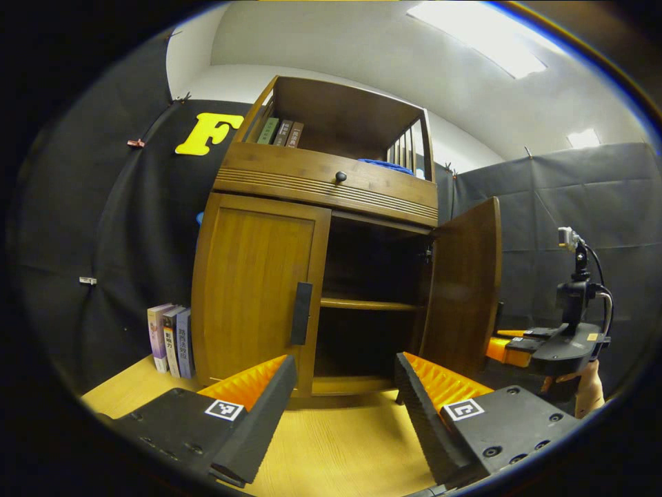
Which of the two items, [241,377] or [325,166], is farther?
[325,166]

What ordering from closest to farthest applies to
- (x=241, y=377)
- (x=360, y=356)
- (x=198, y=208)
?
1. (x=241, y=377)
2. (x=360, y=356)
3. (x=198, y=208)

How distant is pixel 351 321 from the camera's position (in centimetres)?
83.0

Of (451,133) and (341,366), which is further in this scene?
(451,133)

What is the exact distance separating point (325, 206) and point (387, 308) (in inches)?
12.01

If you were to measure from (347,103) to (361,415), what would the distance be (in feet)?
4.098

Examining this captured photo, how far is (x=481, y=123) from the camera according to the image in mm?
1743

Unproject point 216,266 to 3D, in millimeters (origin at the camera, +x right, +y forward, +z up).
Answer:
(-243, 423, -41)

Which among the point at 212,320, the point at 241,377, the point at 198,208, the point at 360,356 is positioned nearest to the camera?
the point at 241,377

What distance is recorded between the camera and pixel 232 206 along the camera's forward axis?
44.0 cm

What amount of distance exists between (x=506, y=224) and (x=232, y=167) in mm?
1265

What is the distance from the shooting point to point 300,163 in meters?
0.486

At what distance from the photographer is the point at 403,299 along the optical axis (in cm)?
62.8

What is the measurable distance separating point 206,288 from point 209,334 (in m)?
0.118

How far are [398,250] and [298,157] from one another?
0.476 metres

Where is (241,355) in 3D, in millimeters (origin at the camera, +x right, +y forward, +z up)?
(-205, 413, -271)

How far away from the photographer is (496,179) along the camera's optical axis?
1.021 metres

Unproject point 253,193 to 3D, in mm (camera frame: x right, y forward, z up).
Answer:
(-173, 454, 137)

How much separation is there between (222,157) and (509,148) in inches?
126.92

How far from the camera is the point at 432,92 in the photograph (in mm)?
1606

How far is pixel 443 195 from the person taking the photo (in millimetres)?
1286

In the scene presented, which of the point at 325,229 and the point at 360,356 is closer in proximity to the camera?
the point at 325,229

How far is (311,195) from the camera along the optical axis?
18.80 inches
